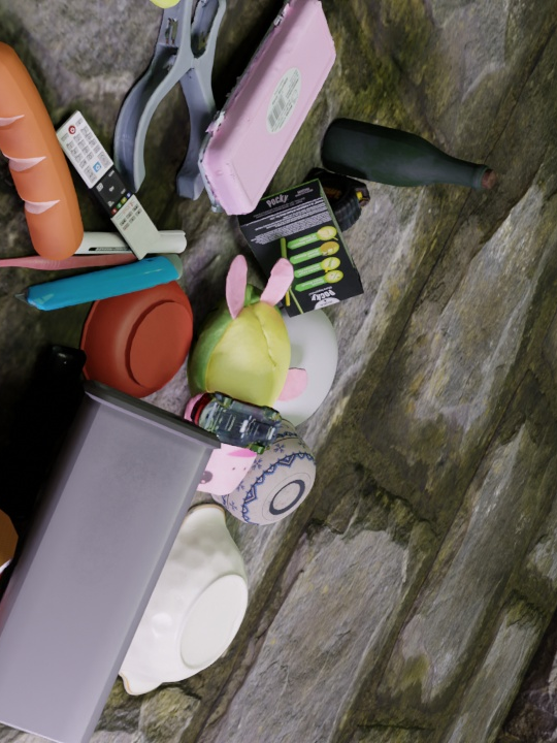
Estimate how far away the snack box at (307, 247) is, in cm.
91.1
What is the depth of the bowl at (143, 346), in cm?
80.7
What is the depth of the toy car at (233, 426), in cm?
81.2
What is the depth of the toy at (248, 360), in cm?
88.2
